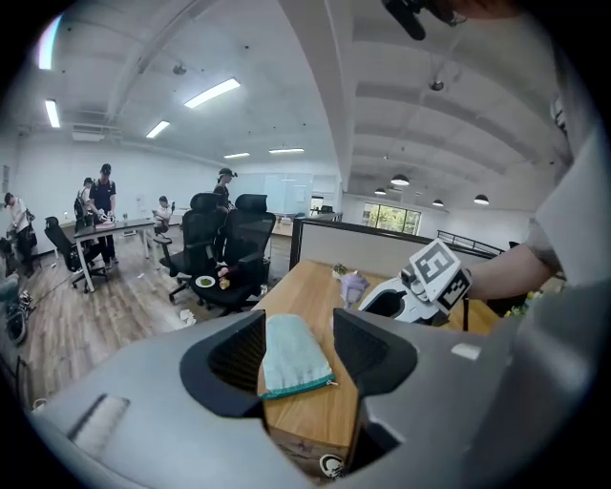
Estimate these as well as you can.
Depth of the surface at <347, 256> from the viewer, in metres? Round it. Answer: 0.86 metres.
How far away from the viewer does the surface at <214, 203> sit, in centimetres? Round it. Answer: The surface at <214, 203> sits about 128 centimetres away.
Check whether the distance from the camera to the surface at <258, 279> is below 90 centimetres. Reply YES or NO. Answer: NO
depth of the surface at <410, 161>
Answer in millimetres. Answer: Somewhere near 4391 millimetres.
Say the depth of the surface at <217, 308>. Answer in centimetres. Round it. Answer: 133 centimetres.
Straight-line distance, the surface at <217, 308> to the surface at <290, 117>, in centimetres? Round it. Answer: That's roughly 498 centimetres.
